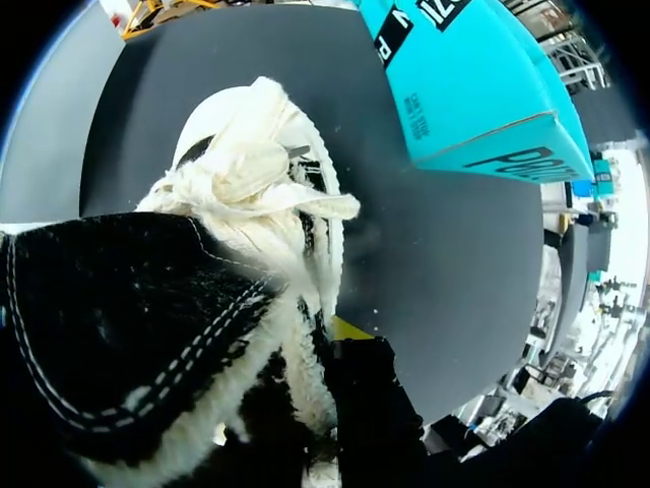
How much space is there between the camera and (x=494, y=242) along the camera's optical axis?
0.234m

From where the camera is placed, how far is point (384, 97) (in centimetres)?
18.6

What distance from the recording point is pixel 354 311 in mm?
190

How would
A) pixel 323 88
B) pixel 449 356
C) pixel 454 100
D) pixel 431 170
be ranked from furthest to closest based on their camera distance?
1. pixel 449 356
2. pixel 431 170
3. pixel 323 88
4. pixel 454 100

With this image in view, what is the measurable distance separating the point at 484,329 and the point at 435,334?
121 millimetres

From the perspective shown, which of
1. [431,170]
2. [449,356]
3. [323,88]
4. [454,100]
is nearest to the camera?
[454,100]

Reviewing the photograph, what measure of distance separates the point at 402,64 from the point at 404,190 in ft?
0.446

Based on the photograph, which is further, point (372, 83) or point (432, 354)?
point (432, 354)

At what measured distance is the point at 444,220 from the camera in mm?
209

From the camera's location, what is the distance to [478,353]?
9.76 inches

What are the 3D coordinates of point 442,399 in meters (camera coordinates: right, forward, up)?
(0.187, 0.239, -0.254)

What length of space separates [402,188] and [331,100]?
0.365 ft

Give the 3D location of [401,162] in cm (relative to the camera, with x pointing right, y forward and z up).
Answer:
(7.4, 19.3, 7.9)

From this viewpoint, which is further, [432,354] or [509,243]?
[509,243]

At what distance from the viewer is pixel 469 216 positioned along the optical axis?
219mm

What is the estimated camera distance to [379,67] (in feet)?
0.601

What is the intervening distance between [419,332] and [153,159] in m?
0.330

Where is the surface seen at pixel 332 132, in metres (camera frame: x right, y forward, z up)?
(0.005, 0.177, 0.099)

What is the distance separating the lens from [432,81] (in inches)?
4.99

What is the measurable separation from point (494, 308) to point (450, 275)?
0.139 metres

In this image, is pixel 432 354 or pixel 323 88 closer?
pixel 323 88

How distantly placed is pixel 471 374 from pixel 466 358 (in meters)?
0.061

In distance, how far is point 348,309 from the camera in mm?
188
